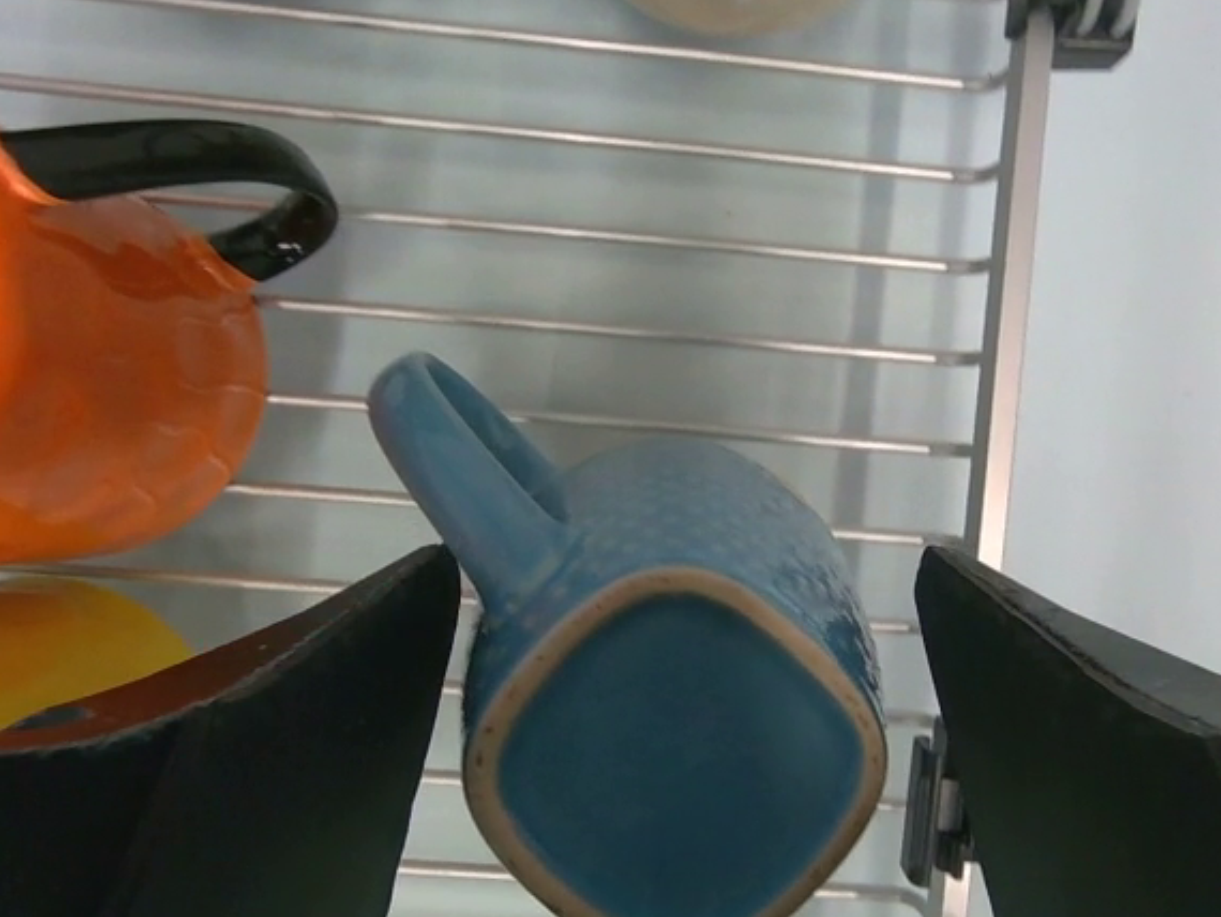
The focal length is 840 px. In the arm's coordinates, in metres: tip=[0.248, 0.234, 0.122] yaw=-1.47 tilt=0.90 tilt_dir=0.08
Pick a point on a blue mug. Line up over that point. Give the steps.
Blue mug: at (667, 735)
Where the gripper would land: (686, 566)
Gap right in the picture ≈ -0.003 m
Gap up in the picture ≈ -0.018 m
Picture right, in the arm's axes = (cos(yaw), sin(yaw)) = (cos(-1.47), sin(-1.47)) = (0.101, -0.995)
Picture up, in the arm's axes = (-sin(yaw), cos(yaw)) = (0.995, 0.101)
Move = gap right · picture right + gap up · picture up = -0.003 · (0.101, -0.995) + (-0.018) · (0.995, 0.101) = (-0.018, 0.001) m
Goal = tip + move = (0.248, 0.234) + (-0.018, 0.001) = (0.230, 0.235) m
Distance to move = √((-0.018)² + 0.001²) = 0.018 m
Lined up before moving (within 0.02 m)? 0.018 < 0.02, so yes
